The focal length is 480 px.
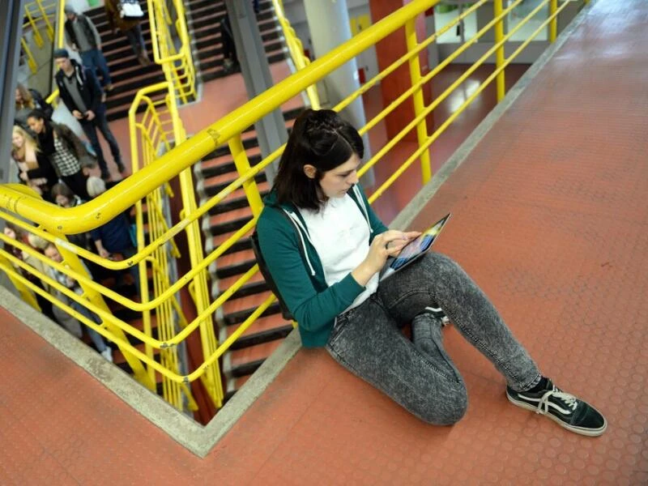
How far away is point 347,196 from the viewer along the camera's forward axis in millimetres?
1806

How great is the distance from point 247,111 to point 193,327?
79cm

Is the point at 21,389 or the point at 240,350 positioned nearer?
the point at 21,389

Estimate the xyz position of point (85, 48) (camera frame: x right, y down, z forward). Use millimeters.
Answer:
(-3499, -2857, 7066)

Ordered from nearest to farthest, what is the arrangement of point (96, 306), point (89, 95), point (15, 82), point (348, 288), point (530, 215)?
point (348, 288)
point (96, 306)
point (530, 215)
point (15, 82)
point (89, 95)

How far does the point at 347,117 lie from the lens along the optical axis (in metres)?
7.79

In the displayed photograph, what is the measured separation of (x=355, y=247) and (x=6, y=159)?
8.46ft

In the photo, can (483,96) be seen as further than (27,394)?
Yes

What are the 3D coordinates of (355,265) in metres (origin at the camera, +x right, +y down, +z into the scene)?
(0.12, 0.08, 1.79)

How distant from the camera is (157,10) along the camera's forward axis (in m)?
6.79

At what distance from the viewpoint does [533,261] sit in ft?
7.22

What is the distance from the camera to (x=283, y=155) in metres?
1.61

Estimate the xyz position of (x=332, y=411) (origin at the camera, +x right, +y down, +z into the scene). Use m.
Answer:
(0.03, 0.62, 1.77)

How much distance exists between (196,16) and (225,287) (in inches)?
234

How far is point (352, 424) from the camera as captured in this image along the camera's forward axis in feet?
5.62

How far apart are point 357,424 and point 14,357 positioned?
6.08ft

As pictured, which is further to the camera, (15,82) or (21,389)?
(15,82)

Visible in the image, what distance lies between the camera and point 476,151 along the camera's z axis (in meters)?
3.11

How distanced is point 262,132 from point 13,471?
13.8 feet

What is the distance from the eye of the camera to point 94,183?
14.4 feet

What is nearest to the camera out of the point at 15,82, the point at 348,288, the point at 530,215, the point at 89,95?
the point at 348,288

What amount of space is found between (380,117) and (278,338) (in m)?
3.79

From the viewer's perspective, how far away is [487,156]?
3027 millimetres
